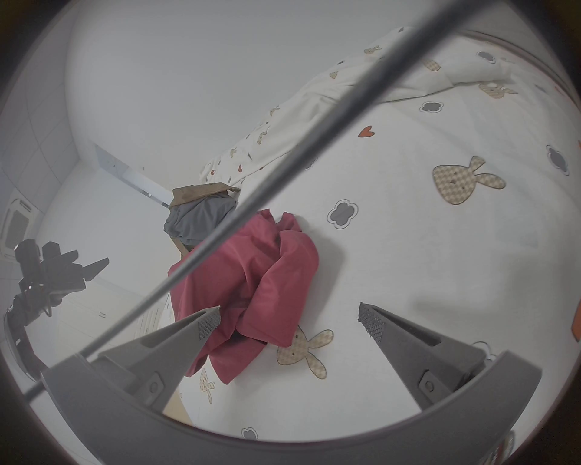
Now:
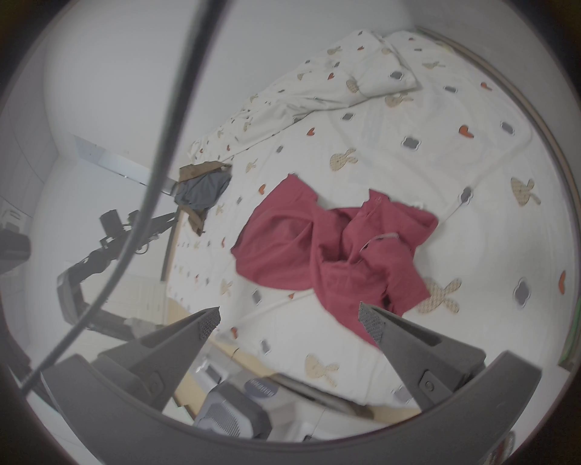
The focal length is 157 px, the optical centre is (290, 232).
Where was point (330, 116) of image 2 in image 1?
[399, 108]
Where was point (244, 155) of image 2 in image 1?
[256, 175]
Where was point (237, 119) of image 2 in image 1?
[253, 133]
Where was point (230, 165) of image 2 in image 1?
[238, 190]
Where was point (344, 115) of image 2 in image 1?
[423, 105]
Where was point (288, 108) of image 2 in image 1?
[322, 103]
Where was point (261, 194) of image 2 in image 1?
hidden
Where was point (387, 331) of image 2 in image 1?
on the gripper
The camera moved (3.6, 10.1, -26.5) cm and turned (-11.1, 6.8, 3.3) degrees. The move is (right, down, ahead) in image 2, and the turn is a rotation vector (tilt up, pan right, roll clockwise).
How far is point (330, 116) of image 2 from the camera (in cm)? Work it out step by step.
Same point in image 1: (399, 108)
Lens distortion: too large to triangulate
Estimated depth ≈ 45.6 cm
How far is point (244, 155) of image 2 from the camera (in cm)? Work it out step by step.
Same point in image 1: (256, 175)
Lens distortion: too large to triangulate
Estimated depth ≈ 77.5 cm
